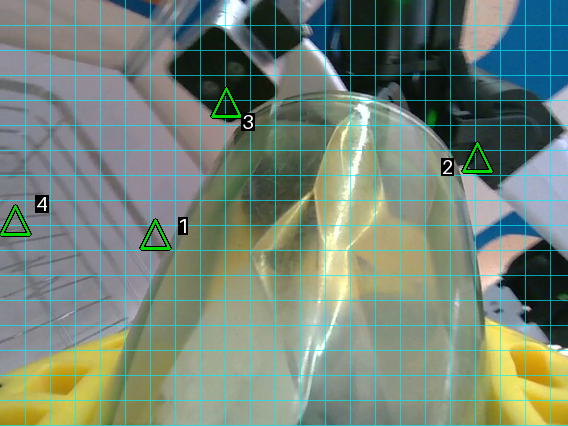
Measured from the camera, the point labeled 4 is 15 inches away.
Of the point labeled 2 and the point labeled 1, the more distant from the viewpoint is the point labeled 1.
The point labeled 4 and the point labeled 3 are 14 inches apart.
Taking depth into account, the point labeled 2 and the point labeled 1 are 18 inches apart.
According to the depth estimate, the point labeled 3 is 6 inches from the camera.
